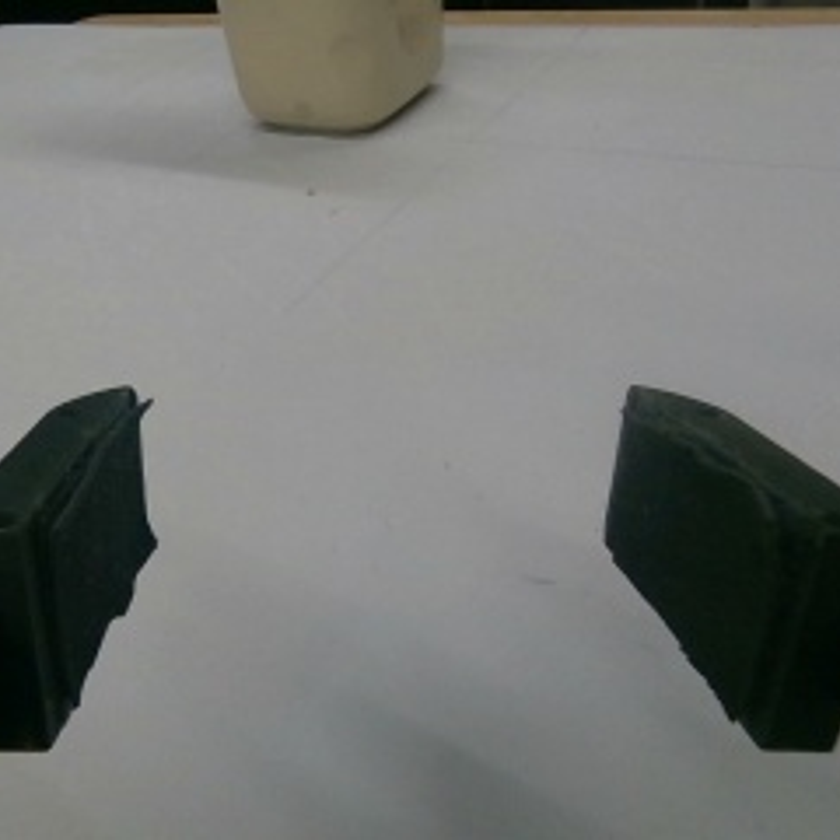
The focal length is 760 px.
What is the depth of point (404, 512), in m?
0.17
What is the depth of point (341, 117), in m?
0.33
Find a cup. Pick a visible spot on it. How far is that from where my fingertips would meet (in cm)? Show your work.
Where the fingertips would meet: at (377, 464), depth ≈ 11.2 cm
Cup: at (330, 57), depth ≈ 31.2 cm
Forward = object depth − fingertip depth = 31.2 − 11.2 = 20.0 cm
Right of the fingertips ≈ -0.3 cm
Down from the fingertips ≈ -15.5 cm
Straight-line distance = √(forward² + right² + down²) = √(20.0² + (-0.3)² + (-15.5)²) = 25.3 cm
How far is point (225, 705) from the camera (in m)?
0.14
